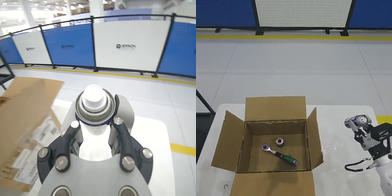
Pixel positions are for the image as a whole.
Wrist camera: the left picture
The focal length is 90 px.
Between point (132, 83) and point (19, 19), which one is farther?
point (19, 19)

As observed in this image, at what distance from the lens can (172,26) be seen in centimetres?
144.6

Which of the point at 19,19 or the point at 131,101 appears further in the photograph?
the point at 19,19

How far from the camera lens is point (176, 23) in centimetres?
140.3

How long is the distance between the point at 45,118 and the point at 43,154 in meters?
0.250

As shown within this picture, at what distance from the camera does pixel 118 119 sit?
82 mm

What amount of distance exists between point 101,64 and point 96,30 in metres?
0.765

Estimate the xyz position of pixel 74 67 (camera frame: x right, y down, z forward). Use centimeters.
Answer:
(-73.6, -87.7, 271.2)

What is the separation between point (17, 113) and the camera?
19.7 centimetres

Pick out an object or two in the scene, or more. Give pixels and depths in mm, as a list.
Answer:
- spray can (92, 101): 76 mm

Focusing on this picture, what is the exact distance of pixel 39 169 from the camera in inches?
2.39

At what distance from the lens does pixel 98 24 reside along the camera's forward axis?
1.810m

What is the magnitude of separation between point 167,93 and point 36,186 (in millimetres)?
1958

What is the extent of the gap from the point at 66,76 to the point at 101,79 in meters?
0.942

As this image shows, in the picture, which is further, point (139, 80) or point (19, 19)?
point (19, 19)

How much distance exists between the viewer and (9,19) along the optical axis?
3.234 metres

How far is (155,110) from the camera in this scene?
1272 millimetres

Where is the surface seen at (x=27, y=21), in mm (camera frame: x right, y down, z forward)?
(-2931, -3198, 3480)
